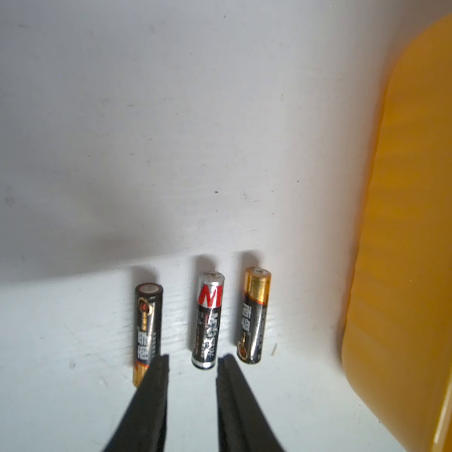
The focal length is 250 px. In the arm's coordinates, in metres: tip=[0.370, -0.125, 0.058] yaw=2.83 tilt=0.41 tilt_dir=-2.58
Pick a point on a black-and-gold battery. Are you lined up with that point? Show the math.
Black-and-gold battery: pixel (149, 292)
Spot straight below the gripper: (173, 308)
Offset right in the image ≈ -0.013 m
Offset up in the image ≈ 0.015 m
Image right, in the arm's axes = (cos(yaw), sin(yaw)) = (cos(2.83), sin(2.83)) = (-0.952, 0.307)
Image up, in the arm's axes = (-sin(yaw), cos(yaw)) = (-0.307, -0.952)
Move = offset right · image right + offset up · image up = -0.013 · (-0.952, 0.307) + 0.015 · (-0.307, -0.952) = (0.008, -0.018) m
Target = tip + move = (0.370, -0.125) + (0.008, -0.018) = (0.378, -0.143) m
Length of the move = √(0.008² + (-0.018)²) = 0.01970 m
Lined up (within 0.02 m)? 0.01970 < 0.02, so yes
